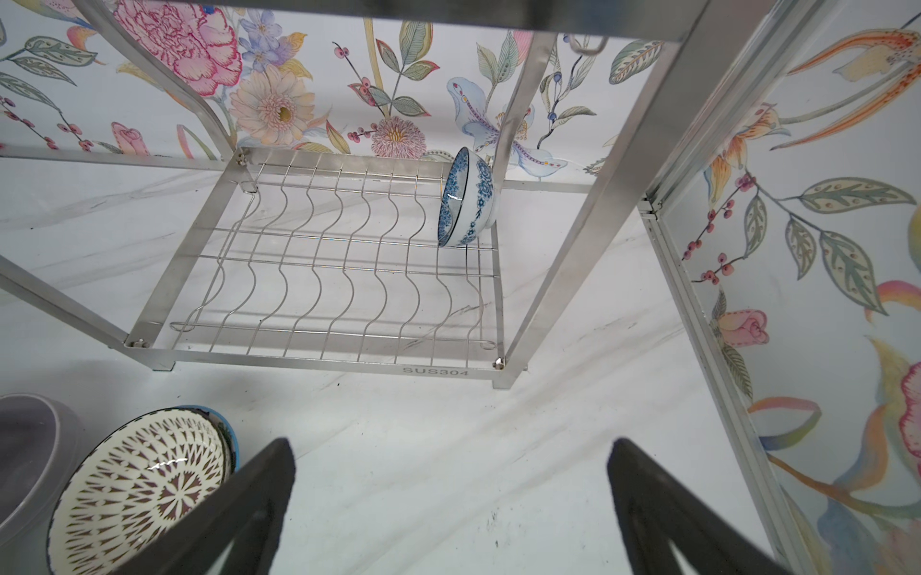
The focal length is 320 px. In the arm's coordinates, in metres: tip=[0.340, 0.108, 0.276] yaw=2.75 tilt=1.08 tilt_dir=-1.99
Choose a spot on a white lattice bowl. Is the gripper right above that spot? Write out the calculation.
White lattice bowl: pixel (155, 468)
Spot straight below the gripper: (432, 495)
Offset right in the image ≈ -0.249 m
Offset up in the image ≈ 0.019 m
Image right, in the arm's axes = (cos(yaw), sin(yaw)) = (cos(2.75), sin(2.75)) = (-0.924, 0.382)
Image up, in the arm's axes = (-sin(yaw), cos(yaw)) = (-0.382, -0.924)
Move = offset right * image right + offset up * image up = -0.249 * (-0.924, 0.382) + 0.019 * (-0.382, -0.924) = (0.223, -0.113) m
Target = tip + move = (0.340, 0.108) + (0.223, -0.113) = (0.563, -0.005) m
Distance to move = sqrt(0.223^2 + (-0.113)^2) = 0.250 m
Lined up (within 0.02 m)? 0.250 >= 0.02, so no
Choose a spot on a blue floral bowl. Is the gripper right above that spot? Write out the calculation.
Blue floral bowl: pixel (468, 196)
Spot straight below the gripper: (432, 495)
Offset right in the image ≈ 0.031 m
Offset up in the image ≈ 0.252 m
Image right, in the arm's axes = (cos(yaw), sin(yaw)) = (cos(2.75), sin(2.75)) = (-0.924, 0.382)
Image up, in the arm's axes = (-sin(yaw), cos(yaw)) = (-0.382, -0.924)
Move = offset right * image right + offset up * image up = 0.031 * (-0.924, 0.382) + 0.252 * (-0.382, -0.924) = (-0.125, -0.221) m
Target = tip + move = (0.340, 0.108) + (-0.125, -0.221) = (0.215, -0.113) m
Distance to move = sqrt((-0.125)^2 + (-0.221)^2) = 0.254 m
Lined up (within 0.02 m)? 0.254 >= 0.02, so no
